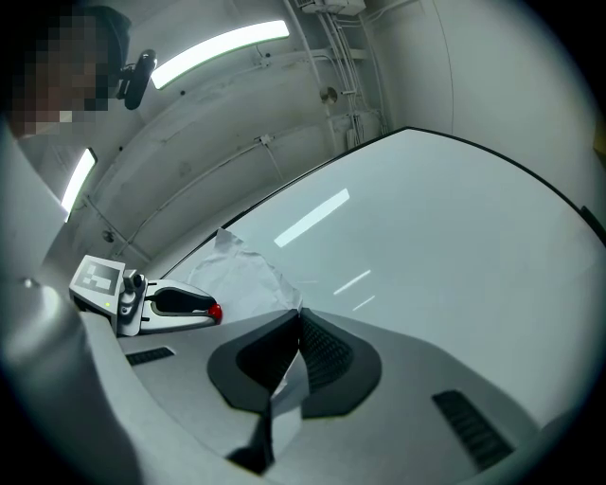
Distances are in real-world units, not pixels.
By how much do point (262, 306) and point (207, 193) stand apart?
173.7cm

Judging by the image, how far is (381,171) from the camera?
25.1cm

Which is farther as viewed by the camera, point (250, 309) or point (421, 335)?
point (250, 309)

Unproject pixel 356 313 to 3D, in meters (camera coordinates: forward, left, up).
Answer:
(0.127, -0.054, -0.072)

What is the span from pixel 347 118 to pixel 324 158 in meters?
0.60

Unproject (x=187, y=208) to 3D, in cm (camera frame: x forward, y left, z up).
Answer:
(141.6, 136.9, 37.5)

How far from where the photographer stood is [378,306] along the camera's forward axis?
12.2cm

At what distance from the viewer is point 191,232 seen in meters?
1.52

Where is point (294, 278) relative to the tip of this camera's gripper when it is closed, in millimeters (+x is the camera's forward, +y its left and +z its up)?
(74, 2, 4)

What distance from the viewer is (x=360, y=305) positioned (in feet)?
0.43

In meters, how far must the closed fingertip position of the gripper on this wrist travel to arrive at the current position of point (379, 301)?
0.09

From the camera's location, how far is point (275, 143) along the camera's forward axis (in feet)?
4.57

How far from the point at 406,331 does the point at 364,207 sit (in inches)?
6.79

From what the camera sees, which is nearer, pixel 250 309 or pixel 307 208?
pixel 250 309

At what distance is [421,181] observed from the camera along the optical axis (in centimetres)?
19.4

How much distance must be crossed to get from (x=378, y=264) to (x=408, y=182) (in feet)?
0.56

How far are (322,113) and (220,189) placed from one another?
147.1cm

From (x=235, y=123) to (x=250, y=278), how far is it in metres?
1.86

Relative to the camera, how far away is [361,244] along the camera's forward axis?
173mm

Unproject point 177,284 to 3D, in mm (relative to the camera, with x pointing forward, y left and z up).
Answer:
(179, 196, -70)

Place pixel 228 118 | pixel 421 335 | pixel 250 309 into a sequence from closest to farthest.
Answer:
pixel 421 335
pixel 250 309
pixel 228 118

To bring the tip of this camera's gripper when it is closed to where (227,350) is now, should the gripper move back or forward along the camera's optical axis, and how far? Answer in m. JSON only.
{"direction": "back", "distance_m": 0.054}

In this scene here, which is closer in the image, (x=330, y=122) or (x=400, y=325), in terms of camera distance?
(x=400, y=325)

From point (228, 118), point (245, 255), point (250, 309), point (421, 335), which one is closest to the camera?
point (421, 335)

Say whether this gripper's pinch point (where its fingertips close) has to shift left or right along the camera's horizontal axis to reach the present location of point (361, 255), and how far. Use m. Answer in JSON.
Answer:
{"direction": "right", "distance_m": 0.078}

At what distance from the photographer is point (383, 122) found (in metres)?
1.50

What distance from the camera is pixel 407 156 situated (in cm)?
25.1
